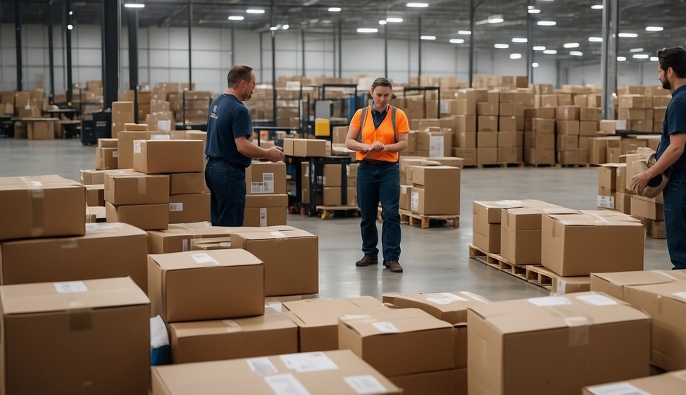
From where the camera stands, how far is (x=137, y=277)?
12.5 ft

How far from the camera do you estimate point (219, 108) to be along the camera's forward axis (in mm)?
5431

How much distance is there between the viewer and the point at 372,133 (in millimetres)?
6196

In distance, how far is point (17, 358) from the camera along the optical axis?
2606 mm

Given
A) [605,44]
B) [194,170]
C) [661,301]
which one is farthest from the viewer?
[605,44]

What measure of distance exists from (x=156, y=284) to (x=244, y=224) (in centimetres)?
441

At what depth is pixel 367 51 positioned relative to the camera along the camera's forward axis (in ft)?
137

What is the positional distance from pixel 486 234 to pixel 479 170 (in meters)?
10.0

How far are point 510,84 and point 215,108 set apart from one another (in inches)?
674

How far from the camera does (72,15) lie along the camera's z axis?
1296 inches

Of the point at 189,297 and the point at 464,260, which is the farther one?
the point at 464,260

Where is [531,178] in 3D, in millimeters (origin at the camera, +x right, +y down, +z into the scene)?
(3612, -365, 14927)

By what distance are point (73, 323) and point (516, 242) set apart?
4.22 metres

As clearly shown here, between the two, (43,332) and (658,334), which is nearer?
(43,332)

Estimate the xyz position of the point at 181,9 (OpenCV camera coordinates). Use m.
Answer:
(-6.78, -7.90, 33.39)

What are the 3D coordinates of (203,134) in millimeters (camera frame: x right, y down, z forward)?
(-1412, -634, 8029)

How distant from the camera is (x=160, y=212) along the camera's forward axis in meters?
5.09

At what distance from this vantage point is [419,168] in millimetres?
9166

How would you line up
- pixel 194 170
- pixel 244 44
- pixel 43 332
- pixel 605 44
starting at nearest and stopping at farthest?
pixel 43 332 → pixel 194 170 → pixel 605 44 → pixel 244 44

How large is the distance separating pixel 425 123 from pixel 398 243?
10400 mm

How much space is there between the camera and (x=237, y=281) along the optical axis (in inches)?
134

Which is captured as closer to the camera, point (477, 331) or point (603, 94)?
point (477, 331)

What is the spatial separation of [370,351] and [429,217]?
6.03 m
